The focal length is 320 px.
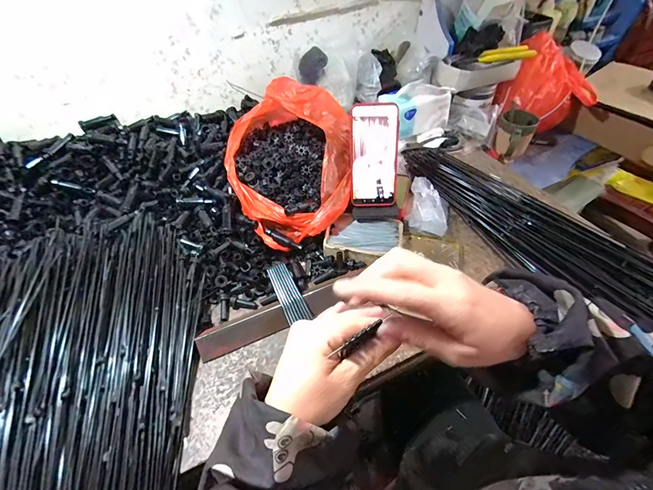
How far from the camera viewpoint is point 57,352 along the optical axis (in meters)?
0.383

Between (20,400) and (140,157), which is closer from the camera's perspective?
(20,400)

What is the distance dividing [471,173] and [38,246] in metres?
0.776

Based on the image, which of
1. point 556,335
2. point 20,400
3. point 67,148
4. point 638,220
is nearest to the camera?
point 556,335

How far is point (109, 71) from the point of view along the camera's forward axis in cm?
61.7

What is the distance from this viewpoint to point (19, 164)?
1.942ft

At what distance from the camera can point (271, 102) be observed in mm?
570

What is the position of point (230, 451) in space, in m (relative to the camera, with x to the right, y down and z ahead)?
(-0.066, 0.143, 0.219)

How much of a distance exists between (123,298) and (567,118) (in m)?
1.067

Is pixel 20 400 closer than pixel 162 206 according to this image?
Yes

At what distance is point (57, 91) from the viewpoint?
23.69 inches

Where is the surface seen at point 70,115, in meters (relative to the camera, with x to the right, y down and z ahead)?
(-0.510, -0.257, 0.633)

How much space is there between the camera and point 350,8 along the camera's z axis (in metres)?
0.733

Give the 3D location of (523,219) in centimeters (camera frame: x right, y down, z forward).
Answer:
(34.9, -4.5, 56.4)

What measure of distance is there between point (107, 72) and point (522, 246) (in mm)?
830

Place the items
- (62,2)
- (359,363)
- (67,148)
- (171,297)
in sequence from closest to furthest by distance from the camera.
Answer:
(359,363) < (171,297) < (62,2) < (67,148)

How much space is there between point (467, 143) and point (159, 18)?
0.701 meters

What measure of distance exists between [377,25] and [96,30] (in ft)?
1.991

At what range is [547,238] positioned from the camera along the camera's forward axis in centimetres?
52.9

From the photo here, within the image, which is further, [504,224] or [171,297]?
[504,224]

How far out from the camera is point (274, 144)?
597 mm

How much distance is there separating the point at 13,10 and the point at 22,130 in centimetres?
20.6

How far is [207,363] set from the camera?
1.457 ft
